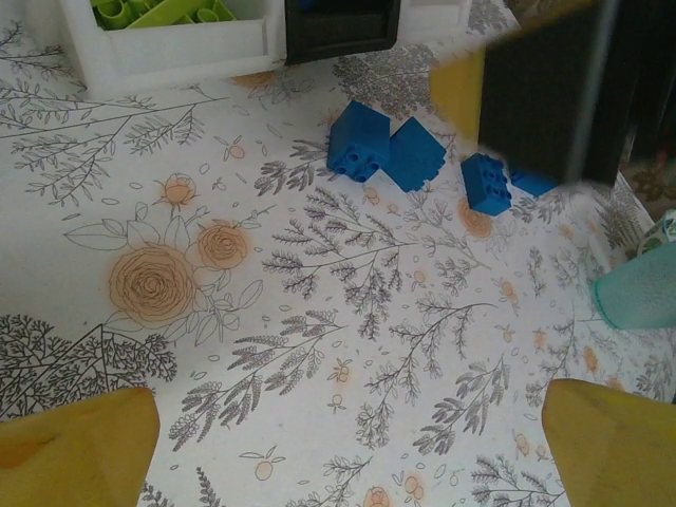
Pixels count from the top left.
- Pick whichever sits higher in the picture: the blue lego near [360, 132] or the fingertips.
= the blue lego near [360, 132]
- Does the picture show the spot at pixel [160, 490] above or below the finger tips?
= below
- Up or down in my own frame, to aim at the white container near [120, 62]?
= up
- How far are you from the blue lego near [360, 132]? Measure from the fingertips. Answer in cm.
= 21
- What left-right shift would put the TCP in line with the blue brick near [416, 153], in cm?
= 5 right
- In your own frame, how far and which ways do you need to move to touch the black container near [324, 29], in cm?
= 1 left, then 9 up, then 25 forward
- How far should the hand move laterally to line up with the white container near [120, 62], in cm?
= 11 left
